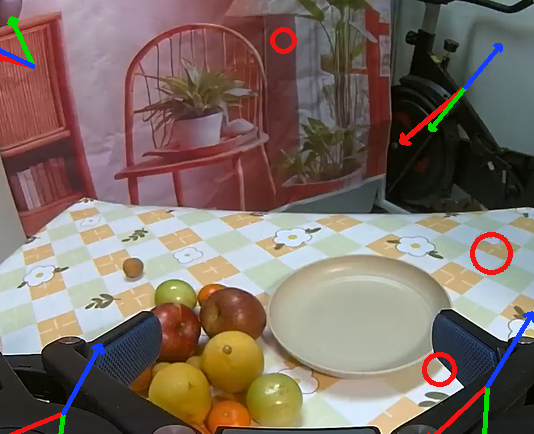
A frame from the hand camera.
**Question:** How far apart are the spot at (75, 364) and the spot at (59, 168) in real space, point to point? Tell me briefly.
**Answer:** Estimated: 99 cm.

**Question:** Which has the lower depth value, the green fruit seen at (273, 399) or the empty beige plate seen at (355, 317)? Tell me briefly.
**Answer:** The green fruit is closer to the camera.

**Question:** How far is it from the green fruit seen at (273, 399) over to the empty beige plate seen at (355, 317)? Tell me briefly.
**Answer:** Approximately 16 cm.

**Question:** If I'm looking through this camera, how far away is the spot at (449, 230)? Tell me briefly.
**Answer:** Its depth is about 59 cm.

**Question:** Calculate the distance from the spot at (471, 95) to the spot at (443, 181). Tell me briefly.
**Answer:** Roughly 41 cm in a straight line.

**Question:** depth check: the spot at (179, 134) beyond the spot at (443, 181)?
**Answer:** No.

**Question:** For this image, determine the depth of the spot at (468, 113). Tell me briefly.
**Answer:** It's about 124 cm away.

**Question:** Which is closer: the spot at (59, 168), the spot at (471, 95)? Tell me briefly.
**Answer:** The closer one is the spot at (59, 168).

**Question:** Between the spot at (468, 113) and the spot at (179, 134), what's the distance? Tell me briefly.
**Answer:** Roughly 93 cm in a straight line.

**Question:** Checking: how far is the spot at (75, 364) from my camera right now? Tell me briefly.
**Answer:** The spot at (75, 364) sits about 8 cm away.

